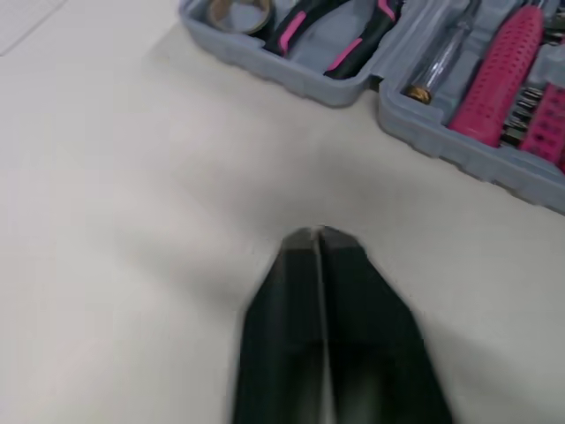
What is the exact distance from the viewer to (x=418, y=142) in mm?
168

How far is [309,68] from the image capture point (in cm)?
17.8

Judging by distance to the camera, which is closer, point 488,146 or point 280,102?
point 488,146

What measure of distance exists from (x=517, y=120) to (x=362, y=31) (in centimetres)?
9.5

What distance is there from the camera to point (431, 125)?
16.0cm

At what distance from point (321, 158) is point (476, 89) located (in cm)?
8.5

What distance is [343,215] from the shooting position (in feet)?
0.514

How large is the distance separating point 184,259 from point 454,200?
0.405ft

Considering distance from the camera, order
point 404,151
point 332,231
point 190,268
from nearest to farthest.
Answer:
point 332,231 → point 190,268 → point 404,151

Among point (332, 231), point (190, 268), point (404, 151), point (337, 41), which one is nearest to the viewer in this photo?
point (332, 231)

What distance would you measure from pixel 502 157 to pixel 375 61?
79 millimetres

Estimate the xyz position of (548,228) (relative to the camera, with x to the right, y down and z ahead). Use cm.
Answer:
(11.4, 0.8, 15.2)

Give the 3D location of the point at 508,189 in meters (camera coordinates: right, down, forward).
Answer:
(0.102, -0.009, 0.161)

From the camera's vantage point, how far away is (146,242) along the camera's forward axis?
6.09 inches

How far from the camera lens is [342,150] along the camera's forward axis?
0.171 m

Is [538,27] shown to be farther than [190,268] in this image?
Yes

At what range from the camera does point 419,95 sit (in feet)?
0.569

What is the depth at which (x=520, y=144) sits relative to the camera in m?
0.160

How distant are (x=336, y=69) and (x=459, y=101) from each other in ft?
0.212

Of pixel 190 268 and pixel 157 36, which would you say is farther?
pixel 157 36

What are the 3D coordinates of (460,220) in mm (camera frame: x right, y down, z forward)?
(76, 5, 154)

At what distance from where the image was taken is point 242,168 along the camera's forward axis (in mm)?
169

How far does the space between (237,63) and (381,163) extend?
99 millimetres
